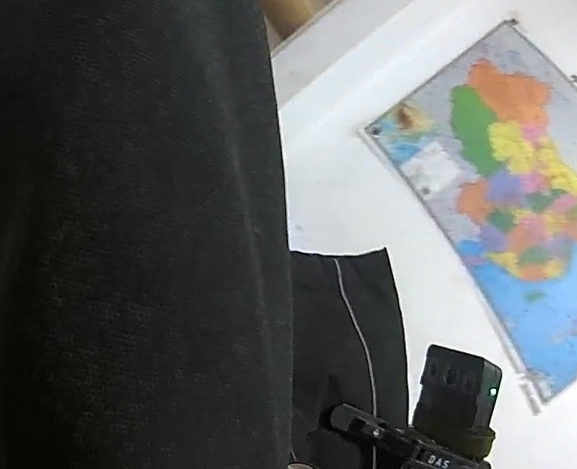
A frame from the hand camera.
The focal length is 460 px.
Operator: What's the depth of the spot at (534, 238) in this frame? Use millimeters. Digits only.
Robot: 1088
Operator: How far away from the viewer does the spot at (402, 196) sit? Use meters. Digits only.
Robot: 1.258
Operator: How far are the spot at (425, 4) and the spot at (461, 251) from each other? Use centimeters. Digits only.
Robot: 69.8
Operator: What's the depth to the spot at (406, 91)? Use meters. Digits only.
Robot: 1.318
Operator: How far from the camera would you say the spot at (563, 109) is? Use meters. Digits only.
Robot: 1.125
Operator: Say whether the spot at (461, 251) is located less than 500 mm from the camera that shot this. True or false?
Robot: False
